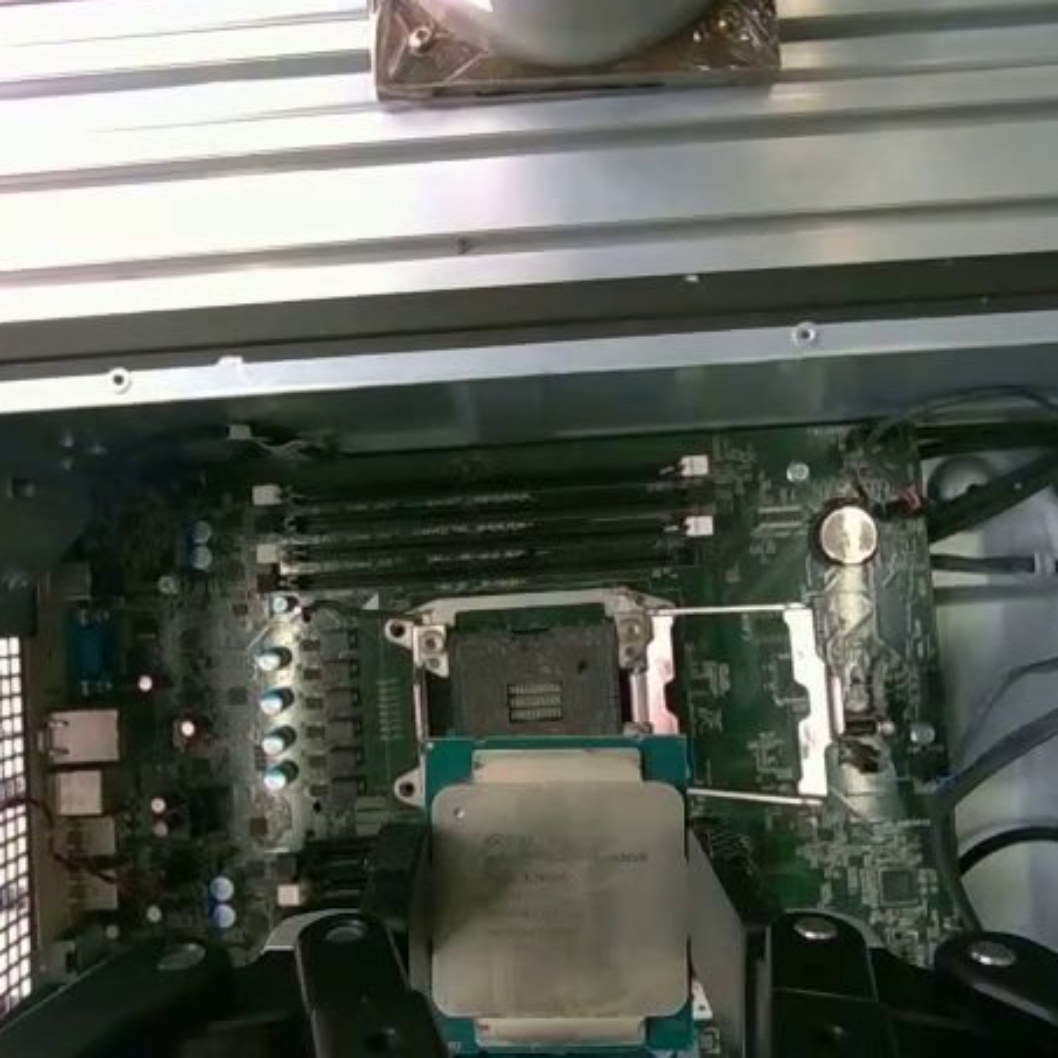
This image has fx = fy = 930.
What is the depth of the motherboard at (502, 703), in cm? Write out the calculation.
Actual size ≈ 30.0 cm
Edge pixels: (49, 715), (939, 693)
Size in the image = sqrt((939 - 49)^2 + (715 - 693)^2) = 890 px
Distance from the camera = focal length * actual size / size in the image = 930 * 30.0 / 890 = 31.3 cm
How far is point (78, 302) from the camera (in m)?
0.366
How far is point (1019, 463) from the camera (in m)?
0.344
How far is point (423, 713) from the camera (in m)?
0.321
